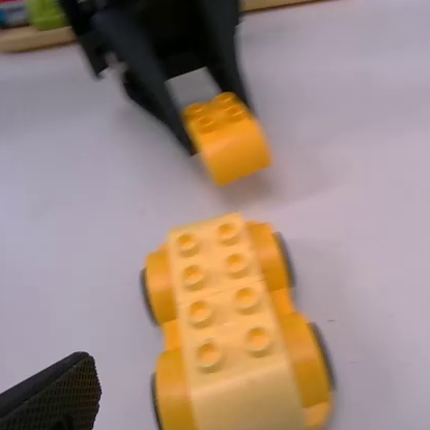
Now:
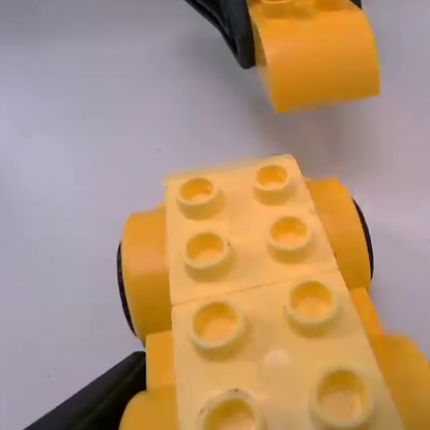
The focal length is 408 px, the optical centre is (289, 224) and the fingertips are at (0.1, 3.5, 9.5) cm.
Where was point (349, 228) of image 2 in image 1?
[273, 256]
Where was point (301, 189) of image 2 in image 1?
[243, 235]
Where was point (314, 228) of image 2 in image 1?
[250, 258]
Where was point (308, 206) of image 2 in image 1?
[247, 245]
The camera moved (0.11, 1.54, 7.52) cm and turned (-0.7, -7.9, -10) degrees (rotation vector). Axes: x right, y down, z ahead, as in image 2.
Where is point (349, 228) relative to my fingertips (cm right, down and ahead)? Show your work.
Same point in image 1: (273, 256)
Lens distortion: small
With the camera's turn undone = (273, 256) rotated by (0.7, 7.9, 10) degrees = (324, 253)
Disparity in x = 324 - 349 = -25 px
Pixels from centre = 324 - 289 = 35 px
Depth = (focal length * move right - pixels from centre * move ahead) / disparity = (408 * 0.11 - 35 * 7.52) / (-25) = (44.88 - 263.2) / (-25) = -218.32 / (-25) = 8.7 cm
Right of the camera = (x - centre x) * depth / focal length = (349 - 289) * 8.7 / 408 = 1.3 cm
Down from the camera = (y - centre y) * depth / focal length = (228 - 224) * 8.7 / 408 = 0.1 cm
From the fingertips = (right, down, depth) - fingertips = (1.3, 0.1, 8.7) - (0.1, 3.5, 9.5) = (1.2, -3.4, -0.8) cm
Between the fingers? no
